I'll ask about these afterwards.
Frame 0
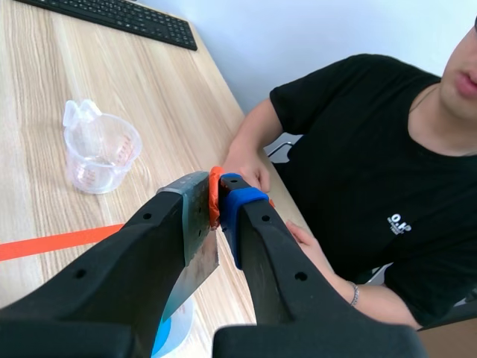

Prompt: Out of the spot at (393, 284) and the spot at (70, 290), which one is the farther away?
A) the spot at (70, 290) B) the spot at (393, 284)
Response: B) the spot at (393, 284)

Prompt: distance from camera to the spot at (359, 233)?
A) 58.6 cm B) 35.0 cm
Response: A) 58.6 cm

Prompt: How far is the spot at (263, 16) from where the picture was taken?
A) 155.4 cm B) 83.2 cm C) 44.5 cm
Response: B) 83.2 cm

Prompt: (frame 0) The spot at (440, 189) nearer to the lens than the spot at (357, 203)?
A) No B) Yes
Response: B) Yes

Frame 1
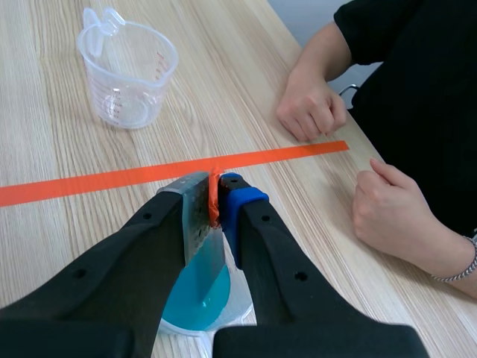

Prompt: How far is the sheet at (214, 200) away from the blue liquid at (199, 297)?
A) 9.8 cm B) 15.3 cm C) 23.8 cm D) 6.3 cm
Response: B) 15.3 cm

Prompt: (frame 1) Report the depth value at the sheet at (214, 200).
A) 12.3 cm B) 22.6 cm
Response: A) 12.3 cm

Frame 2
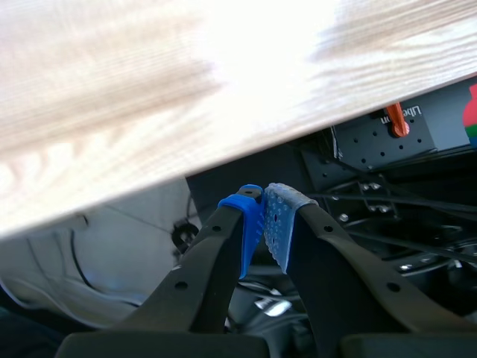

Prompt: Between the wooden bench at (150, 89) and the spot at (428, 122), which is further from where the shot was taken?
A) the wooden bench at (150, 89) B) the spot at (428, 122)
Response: B) the spot at (428, 122)

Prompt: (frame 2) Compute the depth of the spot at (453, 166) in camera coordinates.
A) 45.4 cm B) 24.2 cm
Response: B) 24.2 cm

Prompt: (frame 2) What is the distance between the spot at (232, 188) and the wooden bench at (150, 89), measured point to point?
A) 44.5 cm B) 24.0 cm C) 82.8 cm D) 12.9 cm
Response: B) 24.0 cm

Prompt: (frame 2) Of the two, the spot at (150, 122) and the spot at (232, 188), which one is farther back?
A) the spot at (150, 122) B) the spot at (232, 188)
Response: B) the spot at (232, 188)

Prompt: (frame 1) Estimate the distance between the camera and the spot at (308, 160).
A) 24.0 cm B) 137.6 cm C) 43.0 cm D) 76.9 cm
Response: C) 43.0 cm

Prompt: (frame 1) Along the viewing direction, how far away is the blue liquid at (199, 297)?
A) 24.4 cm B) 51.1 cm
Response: A) 24.4 cm

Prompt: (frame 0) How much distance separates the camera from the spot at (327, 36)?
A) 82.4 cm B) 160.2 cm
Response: A) 82.4 cm

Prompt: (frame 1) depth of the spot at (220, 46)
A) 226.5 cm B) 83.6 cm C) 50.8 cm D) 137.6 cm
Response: C) 50.8 cm

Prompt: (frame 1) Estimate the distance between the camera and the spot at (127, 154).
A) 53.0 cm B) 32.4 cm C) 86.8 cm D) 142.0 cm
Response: B) 32.4 cm

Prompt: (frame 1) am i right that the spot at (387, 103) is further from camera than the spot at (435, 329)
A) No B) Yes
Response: B) Yes

